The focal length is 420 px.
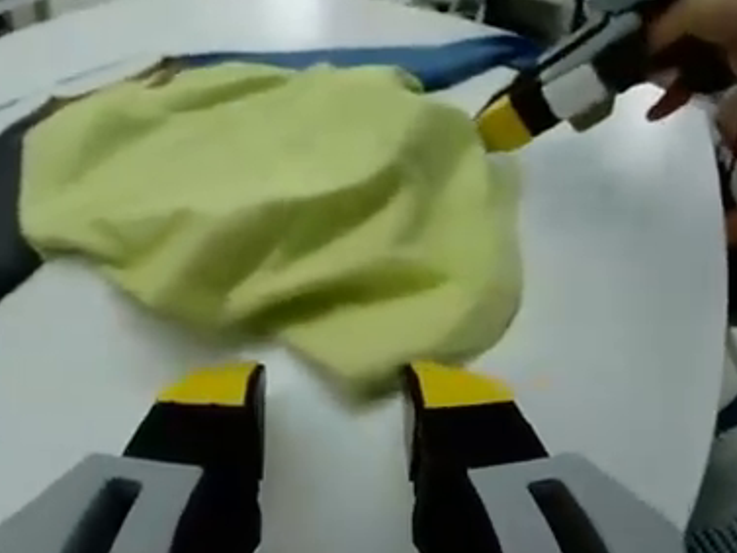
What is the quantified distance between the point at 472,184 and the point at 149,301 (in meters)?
0.161

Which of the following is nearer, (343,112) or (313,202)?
(313,202)

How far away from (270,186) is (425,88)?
8.52 inches

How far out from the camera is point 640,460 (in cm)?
11.7

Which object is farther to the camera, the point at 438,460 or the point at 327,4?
the point at 327,4

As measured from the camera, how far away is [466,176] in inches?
8.21

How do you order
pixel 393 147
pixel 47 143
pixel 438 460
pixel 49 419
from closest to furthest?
pixel 438 460 → pixel 49 419 → pixel 393 147 → pixel 47 143

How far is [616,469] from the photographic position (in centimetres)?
11.6

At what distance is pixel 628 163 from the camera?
26.2cm

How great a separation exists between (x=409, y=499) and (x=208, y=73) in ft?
1.001

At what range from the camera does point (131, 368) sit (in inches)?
5.24

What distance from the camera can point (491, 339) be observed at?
0.513ft

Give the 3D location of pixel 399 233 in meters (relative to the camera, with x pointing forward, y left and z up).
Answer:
(0.170, -0.013, 0.018)

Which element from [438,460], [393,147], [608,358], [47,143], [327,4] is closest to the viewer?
[438,460]

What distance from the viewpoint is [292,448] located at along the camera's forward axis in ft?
0.405

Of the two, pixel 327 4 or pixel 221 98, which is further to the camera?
pixel 327 4

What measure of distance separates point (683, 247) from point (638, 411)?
125 millimetres

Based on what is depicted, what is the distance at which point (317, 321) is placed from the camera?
156mm

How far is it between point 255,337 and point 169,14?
63.8 cm

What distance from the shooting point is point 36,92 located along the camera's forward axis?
11.63 inches

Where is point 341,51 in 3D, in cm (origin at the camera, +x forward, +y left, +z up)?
(37.5, 2.5, 22.5)

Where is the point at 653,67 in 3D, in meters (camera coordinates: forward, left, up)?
(0.162, -0.157, 0.100)

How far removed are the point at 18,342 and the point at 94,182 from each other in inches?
4.41
